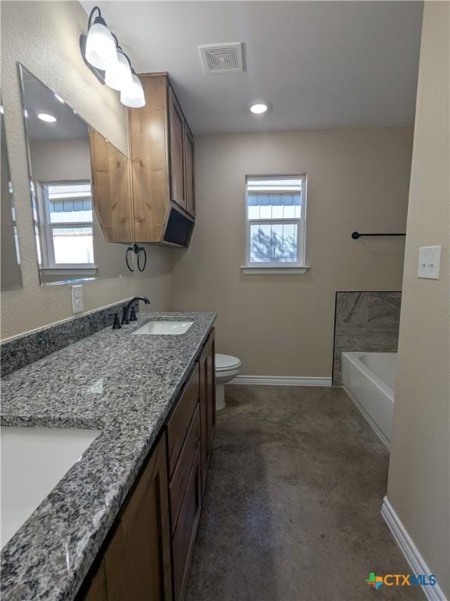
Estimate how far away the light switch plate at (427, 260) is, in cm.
104.5
